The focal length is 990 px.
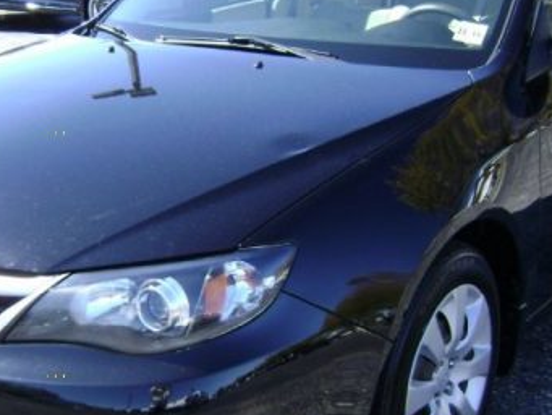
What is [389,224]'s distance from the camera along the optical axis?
2296 millimetres

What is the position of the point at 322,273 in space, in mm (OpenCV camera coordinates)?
(101, 141, 2134)

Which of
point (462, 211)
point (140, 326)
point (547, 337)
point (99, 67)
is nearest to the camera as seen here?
point (140, 326)

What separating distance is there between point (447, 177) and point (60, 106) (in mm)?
1092

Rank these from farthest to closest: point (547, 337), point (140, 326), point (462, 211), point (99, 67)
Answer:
point (547, 337)
point (99, 67)
point (462, 211)
point (140, 326)

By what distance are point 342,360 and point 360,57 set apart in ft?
3.81

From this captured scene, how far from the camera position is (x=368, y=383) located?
2.22m

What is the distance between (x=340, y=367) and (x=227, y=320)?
0.29 metres

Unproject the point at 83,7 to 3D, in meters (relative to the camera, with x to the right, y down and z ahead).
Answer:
(-2.19, -2.27, 11.13)

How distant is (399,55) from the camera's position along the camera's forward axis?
297cm

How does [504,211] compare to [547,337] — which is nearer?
[504,211]

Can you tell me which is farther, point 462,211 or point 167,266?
point 462,211

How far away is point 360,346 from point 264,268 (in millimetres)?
296

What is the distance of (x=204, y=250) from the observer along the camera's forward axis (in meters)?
2.07

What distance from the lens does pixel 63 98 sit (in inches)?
111

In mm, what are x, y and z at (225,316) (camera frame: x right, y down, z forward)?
(-103, 224, 2028)

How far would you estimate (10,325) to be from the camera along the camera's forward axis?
6.62 ft

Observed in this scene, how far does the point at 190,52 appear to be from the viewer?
3.15 meters

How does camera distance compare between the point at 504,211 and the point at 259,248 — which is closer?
the point at 259,248

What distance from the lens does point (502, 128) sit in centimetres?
275

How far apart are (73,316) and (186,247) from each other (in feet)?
0.90

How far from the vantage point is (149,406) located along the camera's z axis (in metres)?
1.95

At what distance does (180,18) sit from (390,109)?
1214 mm
